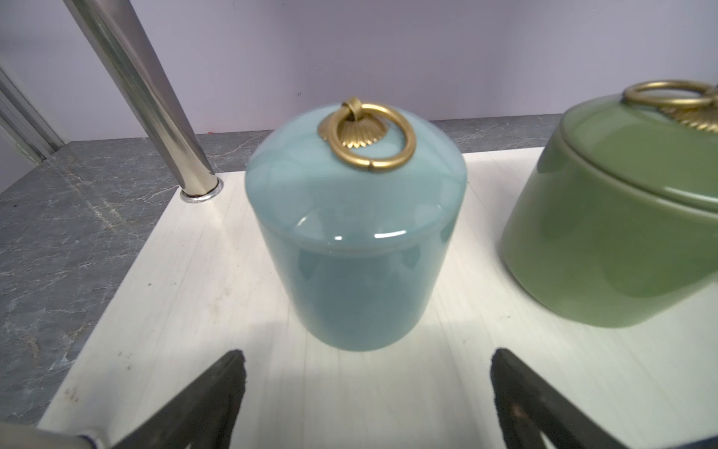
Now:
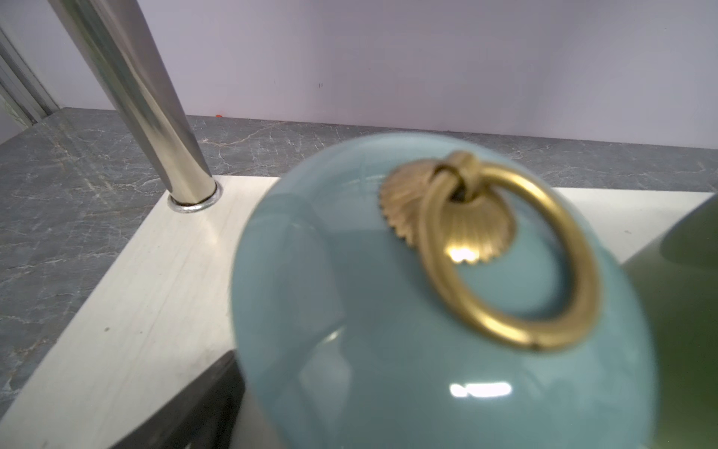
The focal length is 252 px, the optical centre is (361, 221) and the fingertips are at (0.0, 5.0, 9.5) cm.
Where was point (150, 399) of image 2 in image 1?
[189, 321]
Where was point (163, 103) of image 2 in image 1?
[171, 112]
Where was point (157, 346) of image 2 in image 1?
[189, 290]
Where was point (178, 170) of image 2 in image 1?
[188, 167]
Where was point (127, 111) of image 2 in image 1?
[147, 122]
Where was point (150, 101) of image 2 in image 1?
[161, 111]
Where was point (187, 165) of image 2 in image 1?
[194, 163]
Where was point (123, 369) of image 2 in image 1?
[166, 306]
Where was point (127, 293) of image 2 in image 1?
[160, 261]
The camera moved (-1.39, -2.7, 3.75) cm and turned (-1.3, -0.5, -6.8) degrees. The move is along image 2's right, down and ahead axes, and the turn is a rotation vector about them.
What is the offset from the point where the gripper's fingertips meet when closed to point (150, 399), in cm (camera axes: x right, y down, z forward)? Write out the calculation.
In image 1: (189, 321)
Lens distortion: small
Corrected for the turn = (189, 321) rotated by (1.3, 0.5, 6.8) degrees = (183, 293)
Shift in y = 293 − 399 = -106 px
Pixels from centre = 293 − 221 = 72 px
Depth = (focal length × move down − pixels from centre × move ahead) ÷ shift = (252 × (-2.7) − 72 × 3.75) ÷ (-106) = (-680.4 − 270) ÷ (-106) = -950.4 ÷ (-106) = 9.0 cm
Right of the camera ≈ -7.6 cm
Down from the camera ≈ 5.9 cm
Offset = (right, down, depth) − fingertips = (-7.6, 5.9, 9.0) − (0.0, 5.0, 9.5) = (-7.6, 0.9, -0.5) cm
Between the fingers? no
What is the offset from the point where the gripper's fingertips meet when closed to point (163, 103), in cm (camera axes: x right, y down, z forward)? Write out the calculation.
In image 1: (171, 112)
Lens distortion: small
Corrected for the turn = (171, 112) rotated by (1.3, 0.5, 6.8) degrees = (187, 84)
Shift in x = 187 − 163 = 24 px
Pixels from centre = 187 − 361 = -174 px
Depth = (focal length × move right − pixels from centre × move ahead) ÷ shift = (252 × (-1.39) − (-174) × 3.75) ÷ 24 = (-350.28 − (-652.5)) ÷ 24 = 302.22 ÷ 24 = 12.6 cm
Right of the camera ≈ -10.0 cm
Down from the camera ≈ -5.5 cm
Offset = (right, down, depth) − fingertips = (-10.0, -5.5, 12.6) − (0.0, 5.0, 9.5) = (-10.0, -10.5, 3.1) cm
Between the fingers? no
